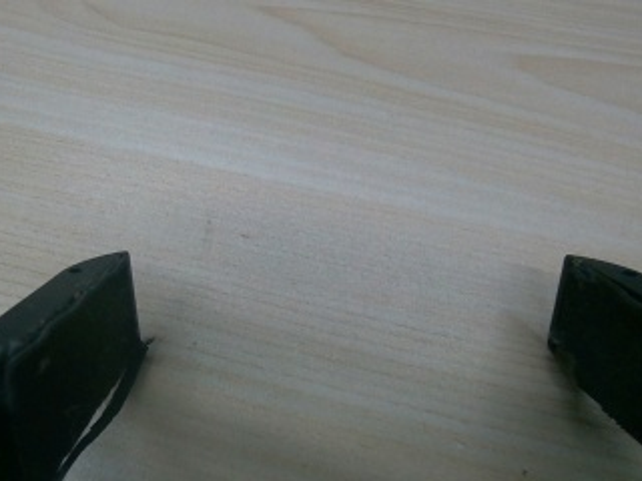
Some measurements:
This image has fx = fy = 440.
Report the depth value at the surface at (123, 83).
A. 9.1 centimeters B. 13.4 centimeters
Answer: B
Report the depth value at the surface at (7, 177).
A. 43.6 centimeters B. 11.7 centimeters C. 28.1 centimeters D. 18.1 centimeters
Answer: B
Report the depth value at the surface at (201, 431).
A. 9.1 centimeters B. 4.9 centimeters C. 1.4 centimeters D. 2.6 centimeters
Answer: A
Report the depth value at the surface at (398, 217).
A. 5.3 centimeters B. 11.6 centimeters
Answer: B
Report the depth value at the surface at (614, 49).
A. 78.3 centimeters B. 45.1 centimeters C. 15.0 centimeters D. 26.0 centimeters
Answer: C
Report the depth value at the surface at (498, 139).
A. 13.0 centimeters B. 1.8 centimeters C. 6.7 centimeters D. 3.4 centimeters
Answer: A
